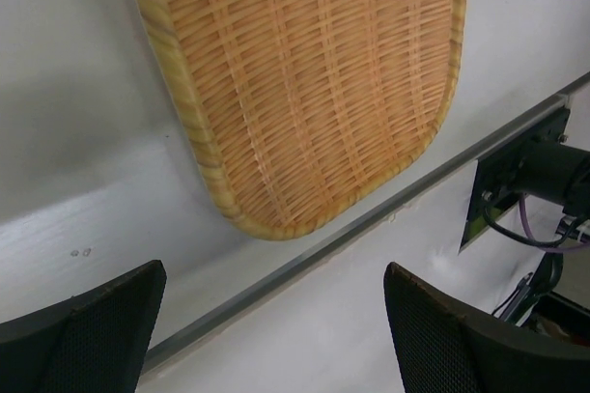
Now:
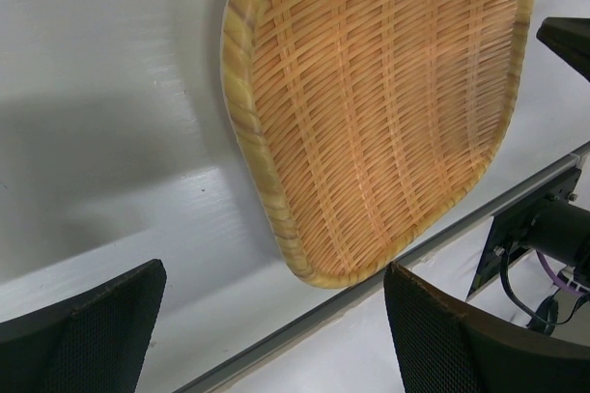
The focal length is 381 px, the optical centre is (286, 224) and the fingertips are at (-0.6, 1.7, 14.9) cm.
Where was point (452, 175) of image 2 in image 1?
[398, 141]
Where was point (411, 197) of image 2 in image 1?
[355, 157]
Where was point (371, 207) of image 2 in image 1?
[310, 160]
